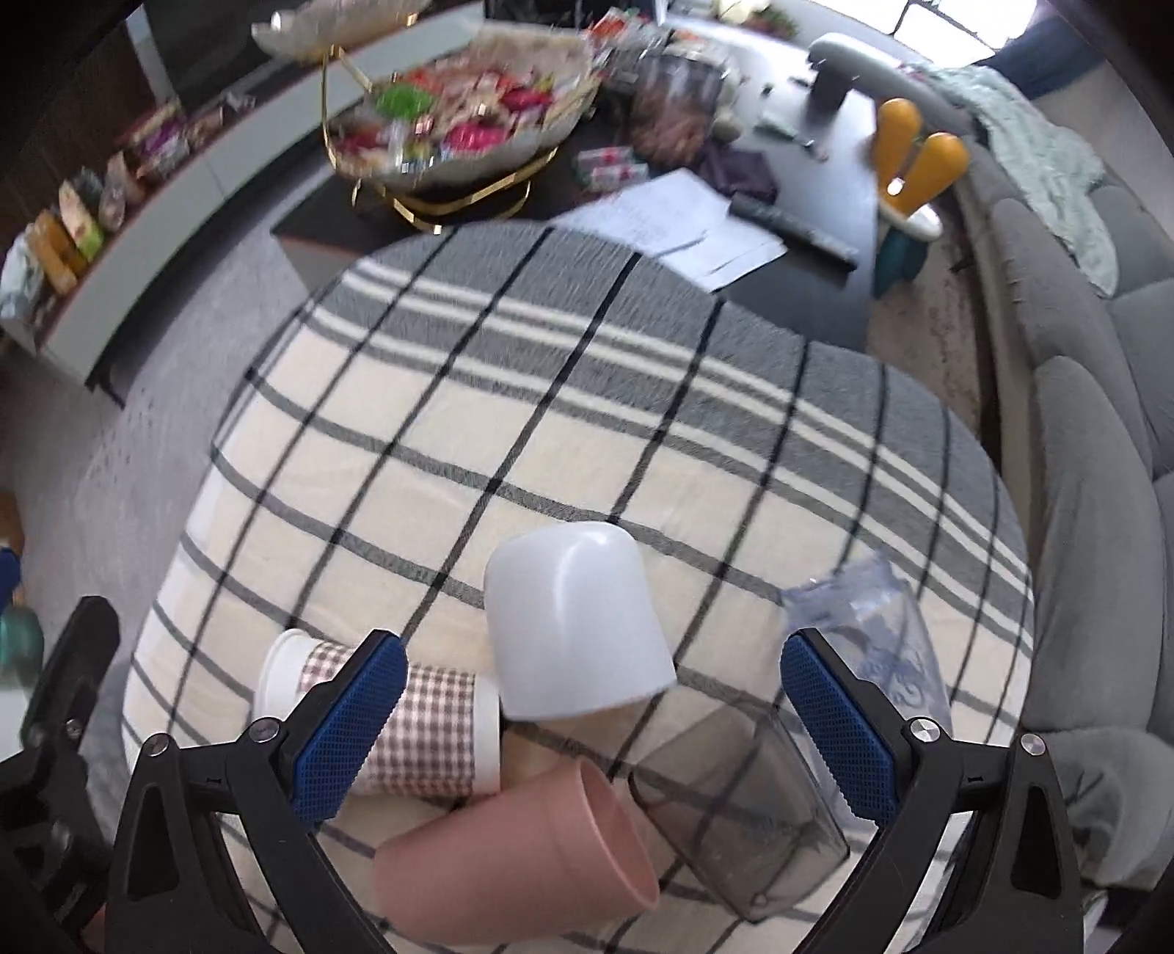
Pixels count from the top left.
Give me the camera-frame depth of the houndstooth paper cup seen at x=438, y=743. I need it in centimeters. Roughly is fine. Around 14 cm.
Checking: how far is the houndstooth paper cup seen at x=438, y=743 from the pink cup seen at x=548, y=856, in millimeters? Around 55 mm.
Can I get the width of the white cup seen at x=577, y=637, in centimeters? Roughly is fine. Around 6 cm.
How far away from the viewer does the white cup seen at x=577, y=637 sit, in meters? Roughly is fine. Around 0.14 m.
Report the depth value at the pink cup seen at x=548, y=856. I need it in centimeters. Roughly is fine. Around 12 cm.
